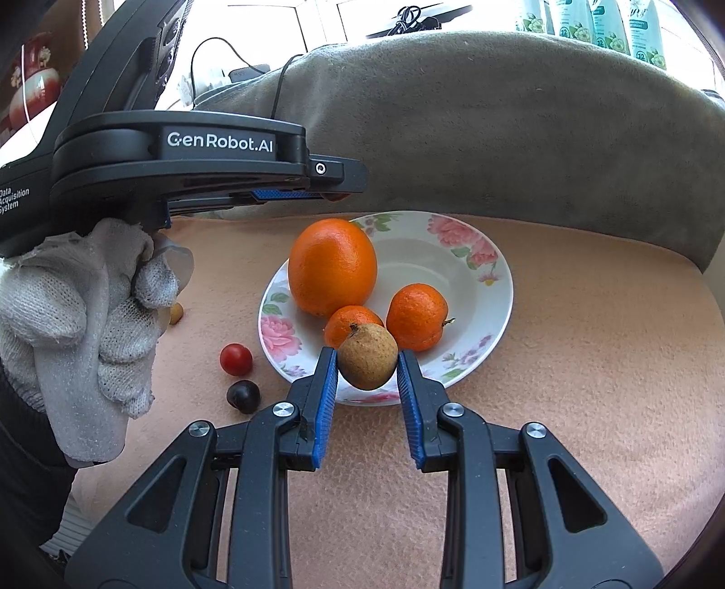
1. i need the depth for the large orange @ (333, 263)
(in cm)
About 18 cm.
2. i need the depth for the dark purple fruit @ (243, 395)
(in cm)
About 16 cm.
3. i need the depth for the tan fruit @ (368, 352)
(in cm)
About 11 cm.
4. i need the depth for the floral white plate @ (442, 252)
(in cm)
About 22 cm.
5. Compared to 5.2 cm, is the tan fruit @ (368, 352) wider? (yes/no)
No.
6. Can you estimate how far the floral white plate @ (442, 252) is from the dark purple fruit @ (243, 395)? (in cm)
About 18 cm.
